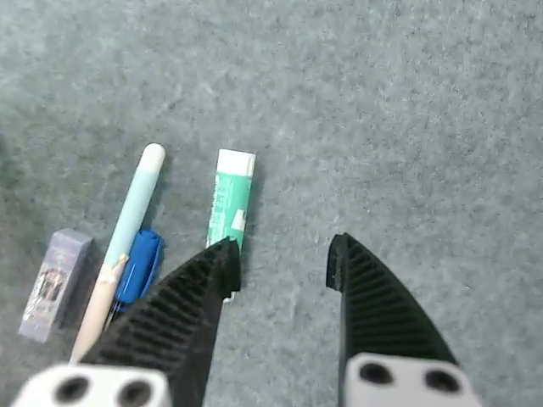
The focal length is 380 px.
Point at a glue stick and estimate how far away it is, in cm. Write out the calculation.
Pixel: (230, 203)
Opposite edges: (213, 197), (247, 202)
Size in pixels = sqrt((247 - 213)**2 + (202 - 197)**2) = 34 px
True size ~ 1.8 cm
Depth = focal length * true size / size in pixels = 380 * 1.8 / 34 = 20.1 cm
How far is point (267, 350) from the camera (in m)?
0.23
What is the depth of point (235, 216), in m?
0.20
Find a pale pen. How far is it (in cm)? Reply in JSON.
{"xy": [128, 230], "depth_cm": 20.5}
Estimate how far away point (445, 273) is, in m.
0.22
